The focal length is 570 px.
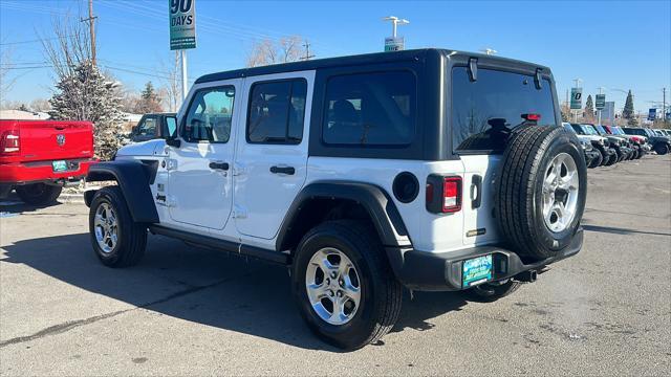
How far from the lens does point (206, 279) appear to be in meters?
6.04

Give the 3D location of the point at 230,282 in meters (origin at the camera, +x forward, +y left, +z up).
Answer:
(5.92, 1.10, -0.98)

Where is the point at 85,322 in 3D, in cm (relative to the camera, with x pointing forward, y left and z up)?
(470, 207, -110)

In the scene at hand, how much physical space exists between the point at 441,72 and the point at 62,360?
3.25 meters

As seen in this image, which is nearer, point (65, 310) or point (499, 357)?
point (499, 357)

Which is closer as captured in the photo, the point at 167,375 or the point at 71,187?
the point at 167,375

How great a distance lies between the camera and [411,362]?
390cm

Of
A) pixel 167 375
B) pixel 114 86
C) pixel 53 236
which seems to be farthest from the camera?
pixel 114 86

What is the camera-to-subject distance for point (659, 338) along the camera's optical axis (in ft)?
14.2

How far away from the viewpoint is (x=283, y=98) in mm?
4707

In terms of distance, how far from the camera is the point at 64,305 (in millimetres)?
5133

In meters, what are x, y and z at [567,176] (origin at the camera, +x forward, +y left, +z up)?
(4.25, -1.73, 0.09)

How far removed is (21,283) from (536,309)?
16.6 feet

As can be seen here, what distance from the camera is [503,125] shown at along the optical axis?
4211mm

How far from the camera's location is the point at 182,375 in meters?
3.71

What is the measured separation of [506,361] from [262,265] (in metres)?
3.37

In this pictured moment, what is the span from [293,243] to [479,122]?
174 cm

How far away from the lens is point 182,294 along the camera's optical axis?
5.47 meters

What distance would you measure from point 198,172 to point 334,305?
6.64 ft

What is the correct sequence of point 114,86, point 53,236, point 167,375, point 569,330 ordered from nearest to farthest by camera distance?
point 167,375 → point 569,330 → point 53,236 → point 114,86

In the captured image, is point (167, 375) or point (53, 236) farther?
point (53, 236)

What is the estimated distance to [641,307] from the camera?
507cm

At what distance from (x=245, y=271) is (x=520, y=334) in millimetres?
3106
